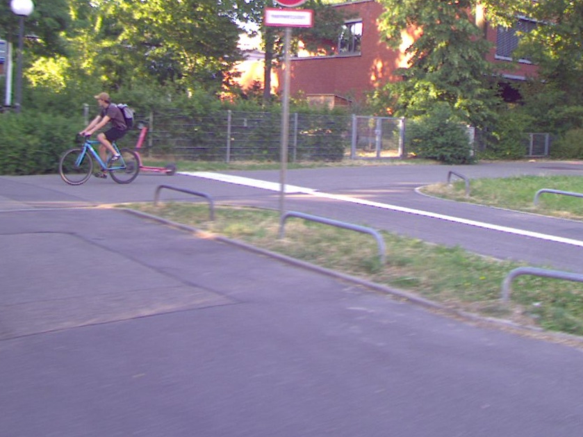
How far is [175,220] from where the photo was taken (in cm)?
892

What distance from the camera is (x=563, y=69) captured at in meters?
31.3

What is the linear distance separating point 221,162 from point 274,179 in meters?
3.55

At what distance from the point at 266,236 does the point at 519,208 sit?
5.93 m

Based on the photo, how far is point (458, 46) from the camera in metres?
26.8

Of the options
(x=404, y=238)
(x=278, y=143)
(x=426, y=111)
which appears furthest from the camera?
(x=426, y=111)

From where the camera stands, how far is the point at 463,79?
2685cm

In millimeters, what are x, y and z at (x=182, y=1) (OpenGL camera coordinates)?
(-5102, 9752, -31406)

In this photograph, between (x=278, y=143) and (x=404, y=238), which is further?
(x=278, y=143)

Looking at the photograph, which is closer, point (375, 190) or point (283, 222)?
point (283, 222)

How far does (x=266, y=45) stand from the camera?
31.4 metres

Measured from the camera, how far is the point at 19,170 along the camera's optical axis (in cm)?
1429

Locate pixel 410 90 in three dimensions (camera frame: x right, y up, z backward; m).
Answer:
(4.80, 4.97, -27.73)

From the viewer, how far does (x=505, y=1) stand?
3306 centimetres

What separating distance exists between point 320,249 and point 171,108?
39.4ft

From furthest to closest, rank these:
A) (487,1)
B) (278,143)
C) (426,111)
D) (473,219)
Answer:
1. (487,1)
2. (426,111)
3. (278,143)
4. (473,219)

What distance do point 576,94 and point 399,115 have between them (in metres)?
12.4

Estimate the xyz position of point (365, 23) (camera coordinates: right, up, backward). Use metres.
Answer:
(4.87, 12.36, -44.64)

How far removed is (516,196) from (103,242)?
27.8ft

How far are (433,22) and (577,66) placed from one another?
9.05 meters

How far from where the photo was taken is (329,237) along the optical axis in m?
8.02

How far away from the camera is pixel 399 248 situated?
24.7ft

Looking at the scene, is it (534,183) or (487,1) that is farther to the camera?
(487,1)
